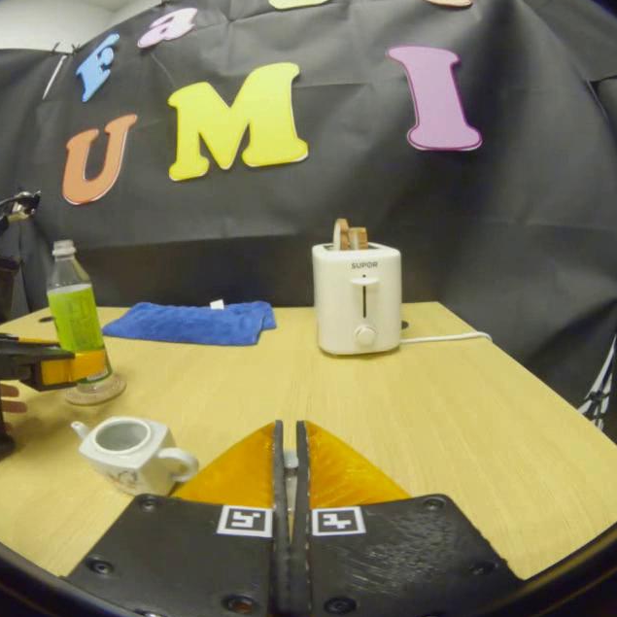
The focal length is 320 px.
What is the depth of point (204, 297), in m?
0.818
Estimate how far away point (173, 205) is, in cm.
76.3
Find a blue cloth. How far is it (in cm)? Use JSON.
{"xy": [154, 322], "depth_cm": 62.3}
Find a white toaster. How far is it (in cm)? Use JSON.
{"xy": [357, 276], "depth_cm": 43.3}
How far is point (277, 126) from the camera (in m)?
0.628
